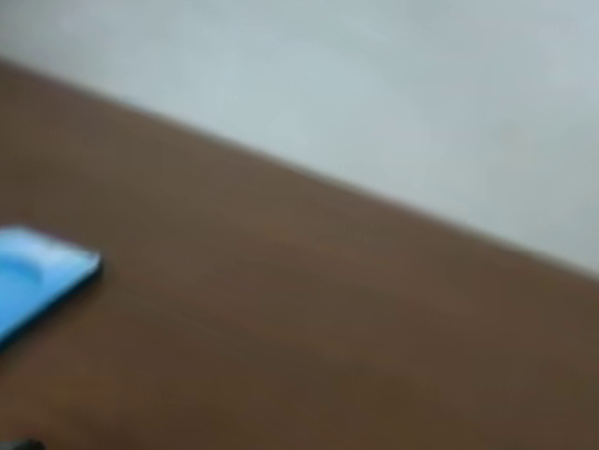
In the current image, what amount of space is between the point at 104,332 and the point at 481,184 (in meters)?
0.353

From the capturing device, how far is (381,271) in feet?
1.769

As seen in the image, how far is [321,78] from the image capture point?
0.650 meters

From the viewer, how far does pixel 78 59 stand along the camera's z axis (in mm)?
756

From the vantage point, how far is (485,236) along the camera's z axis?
63.2 cm

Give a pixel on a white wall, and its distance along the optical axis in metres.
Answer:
[569, 74], 0.554 metres

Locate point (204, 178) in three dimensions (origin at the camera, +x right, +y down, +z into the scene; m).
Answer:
(-0.081, -0.041, 0.629)

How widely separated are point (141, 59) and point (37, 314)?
1.243ft

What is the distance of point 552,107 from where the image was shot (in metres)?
0.569

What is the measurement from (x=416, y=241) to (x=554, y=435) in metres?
0.232

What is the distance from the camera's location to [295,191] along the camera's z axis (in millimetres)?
642

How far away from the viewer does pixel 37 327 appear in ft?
1.349

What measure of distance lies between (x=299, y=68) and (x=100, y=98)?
227 mm

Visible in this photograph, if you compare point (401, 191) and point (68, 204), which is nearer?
point (68, 204)

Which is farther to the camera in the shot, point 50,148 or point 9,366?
point 50,148

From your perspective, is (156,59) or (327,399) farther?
(156,59)

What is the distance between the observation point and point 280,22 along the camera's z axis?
647mm

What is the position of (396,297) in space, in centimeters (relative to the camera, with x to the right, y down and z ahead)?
(7.2, 5.3, 51.0)
